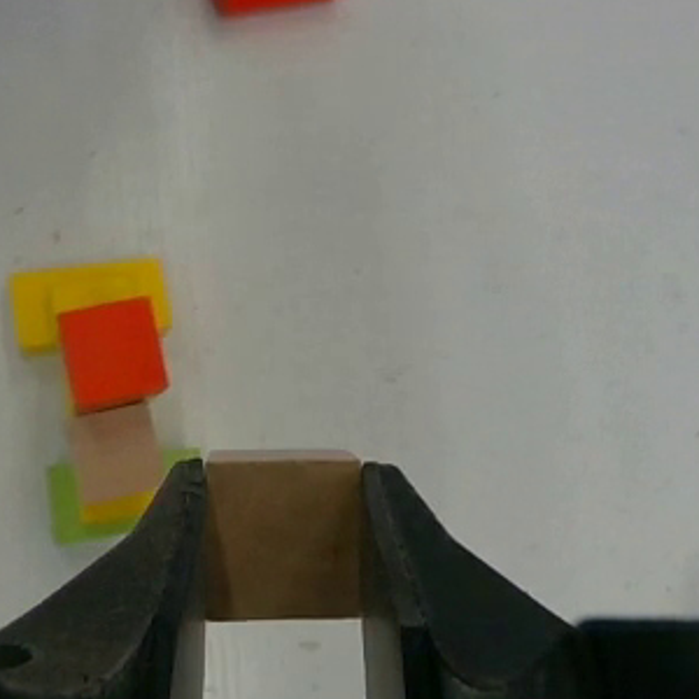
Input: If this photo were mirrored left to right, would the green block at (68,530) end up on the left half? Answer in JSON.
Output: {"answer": "no"}
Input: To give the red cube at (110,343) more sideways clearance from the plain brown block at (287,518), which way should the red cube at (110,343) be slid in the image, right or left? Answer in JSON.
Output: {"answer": "left"}
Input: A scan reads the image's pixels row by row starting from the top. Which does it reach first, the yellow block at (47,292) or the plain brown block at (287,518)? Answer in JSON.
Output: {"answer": "the yellow block"}
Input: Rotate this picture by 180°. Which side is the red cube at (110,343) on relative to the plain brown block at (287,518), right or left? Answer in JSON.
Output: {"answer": "right"}
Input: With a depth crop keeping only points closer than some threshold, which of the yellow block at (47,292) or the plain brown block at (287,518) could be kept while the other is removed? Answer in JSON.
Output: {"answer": "the plain brown block"}
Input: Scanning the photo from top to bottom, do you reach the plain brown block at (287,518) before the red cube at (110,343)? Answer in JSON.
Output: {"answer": "no"}
